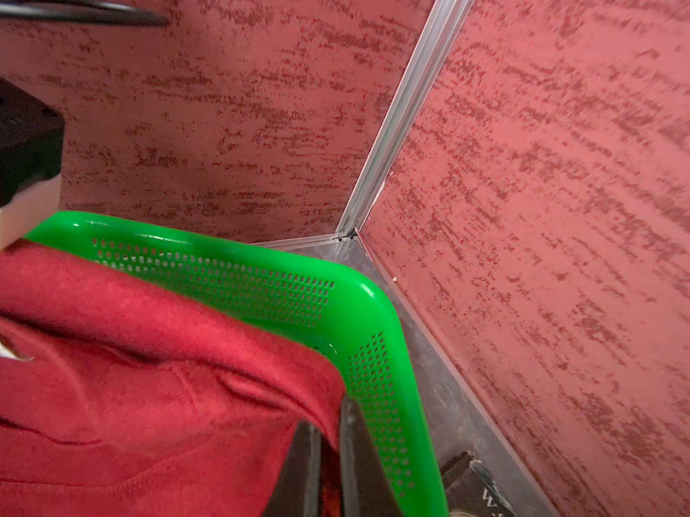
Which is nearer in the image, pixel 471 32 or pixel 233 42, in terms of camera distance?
pixel 233 42

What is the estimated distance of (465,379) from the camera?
45.7cm

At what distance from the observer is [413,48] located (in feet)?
1.34

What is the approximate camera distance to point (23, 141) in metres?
0.09

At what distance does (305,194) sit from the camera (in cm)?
50.0

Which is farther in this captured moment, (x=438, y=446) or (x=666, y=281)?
(x=438, y=446)

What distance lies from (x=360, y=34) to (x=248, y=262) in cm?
29.3

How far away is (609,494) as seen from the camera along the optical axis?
33.4 centimetres

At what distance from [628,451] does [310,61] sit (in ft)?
1.72

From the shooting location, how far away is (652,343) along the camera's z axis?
0.29 meters

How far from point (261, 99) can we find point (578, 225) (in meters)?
0.38

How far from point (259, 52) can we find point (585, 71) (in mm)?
336

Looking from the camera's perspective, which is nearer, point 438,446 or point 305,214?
point 438,446

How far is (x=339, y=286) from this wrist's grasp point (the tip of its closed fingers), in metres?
0.25

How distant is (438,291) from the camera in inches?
18.71

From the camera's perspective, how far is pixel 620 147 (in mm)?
289

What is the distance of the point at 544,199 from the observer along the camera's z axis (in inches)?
13.51

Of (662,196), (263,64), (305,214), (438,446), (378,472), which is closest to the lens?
(378,472)

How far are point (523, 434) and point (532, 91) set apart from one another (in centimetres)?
39.5

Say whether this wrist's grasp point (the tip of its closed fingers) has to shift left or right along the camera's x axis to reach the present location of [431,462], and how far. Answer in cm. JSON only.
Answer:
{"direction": "right", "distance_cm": 7.0}

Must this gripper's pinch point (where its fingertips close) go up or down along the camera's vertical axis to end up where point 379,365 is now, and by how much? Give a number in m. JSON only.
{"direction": "down", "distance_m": 0.053}

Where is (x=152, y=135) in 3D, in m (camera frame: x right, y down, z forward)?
(-0.220, -0.130, 0.314)

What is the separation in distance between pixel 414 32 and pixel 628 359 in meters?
0.43

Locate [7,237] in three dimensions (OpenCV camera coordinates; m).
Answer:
(-0.116, -0.007, 0.092)

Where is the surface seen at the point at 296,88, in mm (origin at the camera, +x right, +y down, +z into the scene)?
(-63, -201, 361)

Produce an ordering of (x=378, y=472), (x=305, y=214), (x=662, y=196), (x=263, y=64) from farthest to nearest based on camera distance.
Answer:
(x=305, y=214) → (x=263, y=64) → (x=662, y=196) → (x=378, y=472)

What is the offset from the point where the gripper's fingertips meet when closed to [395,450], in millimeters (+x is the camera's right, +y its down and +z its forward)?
(48, 106, 162)
